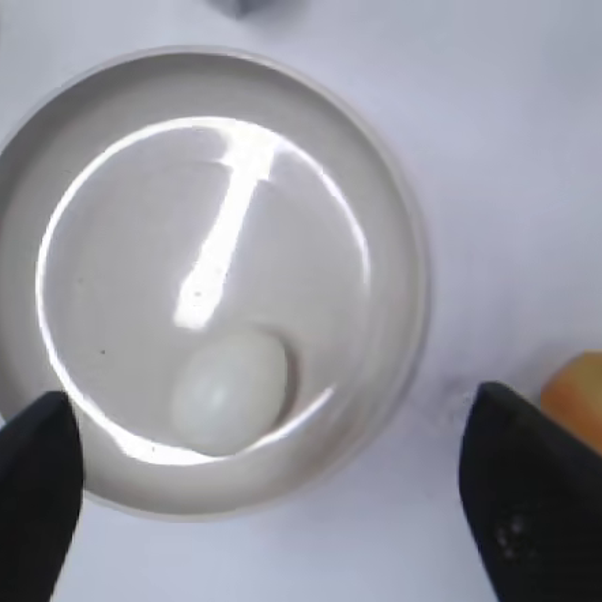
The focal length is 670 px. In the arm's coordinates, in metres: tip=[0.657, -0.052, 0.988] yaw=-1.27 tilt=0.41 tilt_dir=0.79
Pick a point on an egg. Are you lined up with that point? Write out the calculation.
Egg: pixel (232, 392)
Where the gripper would land: (351, 331)
Error right in the image ≈ -0.048 m
Error up in the image ≈ -0.023 m
Image right, in the arm's axes = (cos(yaw), sin(yaw)) = (cos(-1.27), sin(-1.27)) = (0.296, -0.955)
Image up, in the arm's axes = (-sin(yaw), cos(yaw)) = (0.955, 0.296)
Move = error right * image right + error up * image up = -0.048 * (0.296, -0.955) + (-0.023) * (0.955, 0.296) = (-0.036, 0.039) m
Target = tip + move = (0.657, -0.052) + (-0.036, 0.039) = (0.621, -0.013) m
Length of the move = sqrt((-0.036)^2 + 0.039^2) = 0.053 m
Lined up (within 0.02 m)? 0.053 >= 0.02, so no
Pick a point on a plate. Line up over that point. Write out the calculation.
Plate: pixel (8, 219)
Where the gripper would land: (351, 331)
Error right in the image ≈ -0.168 m
Error up in the image ≈ 0.052 m
Image right, in the arm's axes = (cos(yaw), sin(yaw)) = (cos(-1.27), sin(-1.27)) = (0.296, -0.955)
Image up, in the arm's axes = (-sin(yaw), cos(yaw)) = (0.955, 0.296)
Move = error right * image right + error up * image up = -0.168 * (0.296, -0.955) + 0.052 * (0.955, 0.296) = (0.000, 0.176) m
Target = tip + move = (0.657, -0.052) + (0.000, 0.176) = (0.657, 0.124) m
Length of the move = sqrt(0.000^2 + 0.176^2) = 0.176 m
Lined up to begin with (within 0.02 m)? 0.176 >= 0.02, so no
